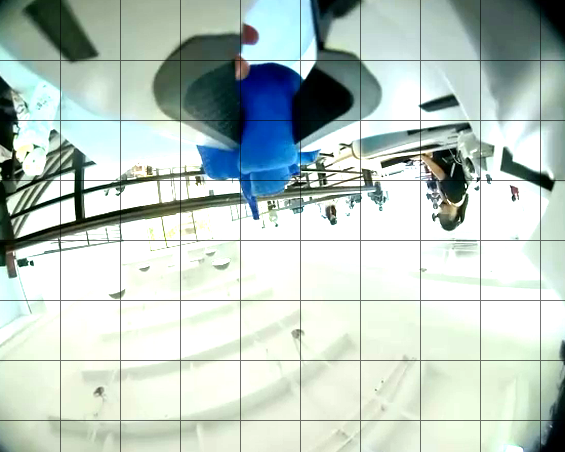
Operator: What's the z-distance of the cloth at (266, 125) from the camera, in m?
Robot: 0.1 m
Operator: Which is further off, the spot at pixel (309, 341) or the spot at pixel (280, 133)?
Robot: the spot at pixel (309, 341)
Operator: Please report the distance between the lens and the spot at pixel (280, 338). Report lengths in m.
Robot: 2.9 m
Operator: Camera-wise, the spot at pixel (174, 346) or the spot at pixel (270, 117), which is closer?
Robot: the spot at pixel (270, 117)
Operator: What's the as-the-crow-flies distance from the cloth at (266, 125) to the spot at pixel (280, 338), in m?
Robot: 3.8 m
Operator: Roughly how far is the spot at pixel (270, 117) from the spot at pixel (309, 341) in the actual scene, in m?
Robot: 3.6 m
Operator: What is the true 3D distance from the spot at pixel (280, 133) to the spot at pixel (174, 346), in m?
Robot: 4.6 m
